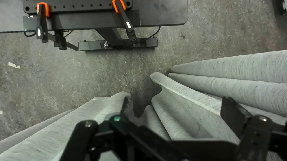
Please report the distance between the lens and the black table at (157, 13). It's roughly 47.2 cm from the lens.
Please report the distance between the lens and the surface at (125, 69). It's roughly 137.1 cm from the lens.
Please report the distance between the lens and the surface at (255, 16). It's roughly 137.2 cm from the lens.
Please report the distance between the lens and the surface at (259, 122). It's roughly 11.0 cm from the lens.
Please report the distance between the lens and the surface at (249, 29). It's roughly 137.5 cm from the lens.
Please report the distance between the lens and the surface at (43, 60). It's roughly 137.3 cm from the lens.
